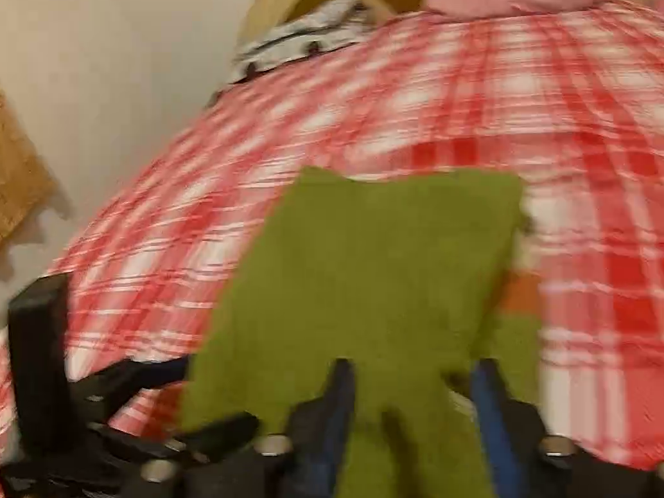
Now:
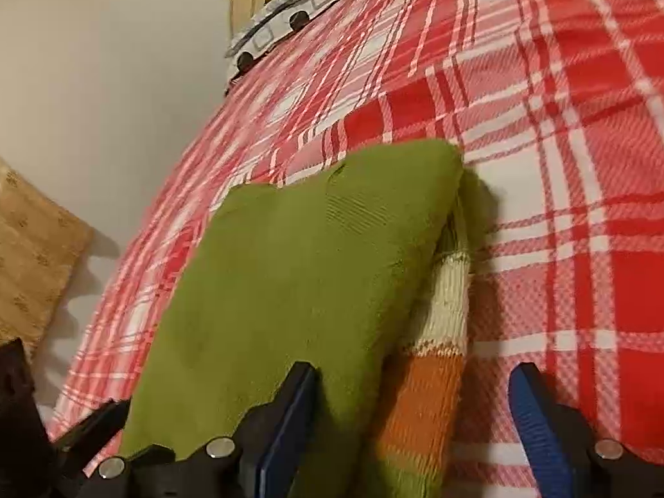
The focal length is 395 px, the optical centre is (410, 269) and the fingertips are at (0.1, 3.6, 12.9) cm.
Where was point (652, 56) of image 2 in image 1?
[634, 160]
